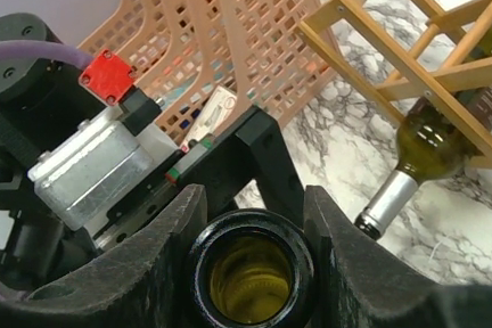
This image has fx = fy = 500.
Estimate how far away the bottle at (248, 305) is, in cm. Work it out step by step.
Real span ≈ 2.6 cm
Opposite edges: (189, 305), (313, 305)
Span in the image = 313 − 189 = 124 px
Depth = focal length × real span ÷ span in the image = 500 × 2.6 ÷ 124 = 10.5 cm
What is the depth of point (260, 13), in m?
0.53
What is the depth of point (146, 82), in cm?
67.0
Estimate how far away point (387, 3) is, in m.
0.70
